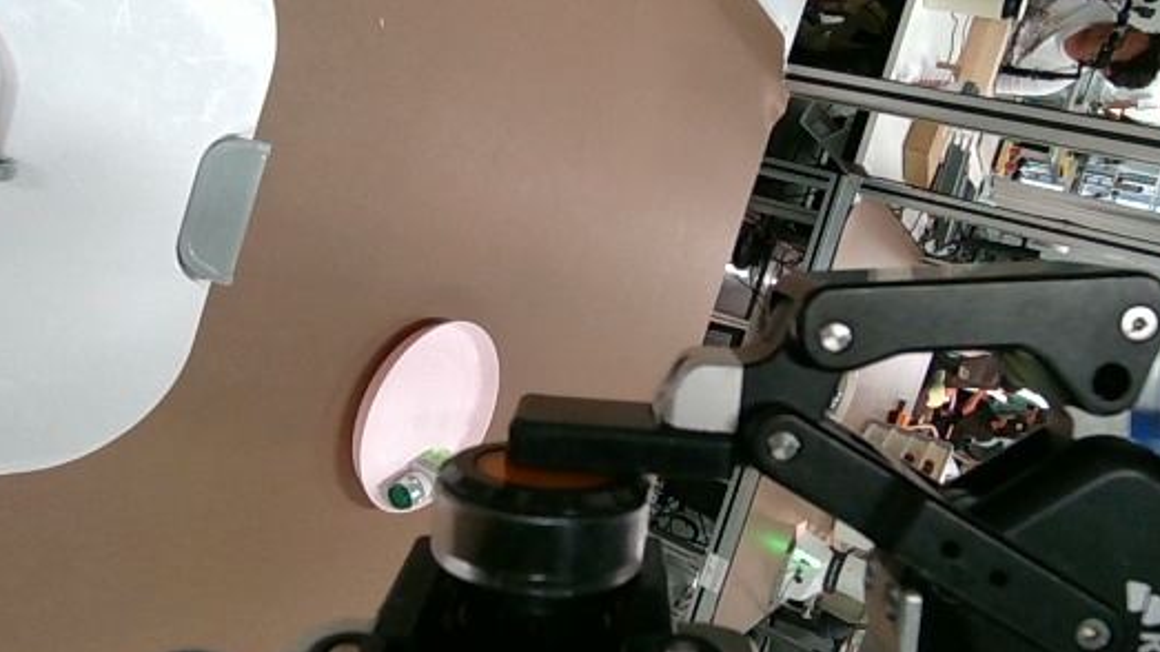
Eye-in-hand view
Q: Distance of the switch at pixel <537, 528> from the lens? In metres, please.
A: Approximately 0.128 metres.
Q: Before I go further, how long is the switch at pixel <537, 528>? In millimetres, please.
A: Around 35 millimetres long.
